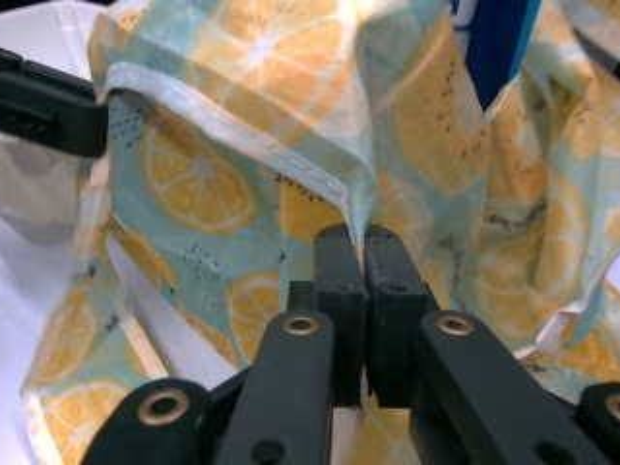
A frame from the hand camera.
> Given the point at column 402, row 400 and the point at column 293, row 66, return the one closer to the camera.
The point at column 402, row 400.
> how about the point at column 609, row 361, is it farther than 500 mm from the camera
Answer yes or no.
No.
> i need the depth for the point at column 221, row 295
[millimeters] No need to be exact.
Roughly 187 mm.
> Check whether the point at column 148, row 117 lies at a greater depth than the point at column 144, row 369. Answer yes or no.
No.
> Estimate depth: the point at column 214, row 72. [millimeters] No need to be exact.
Roughly 116 mm.
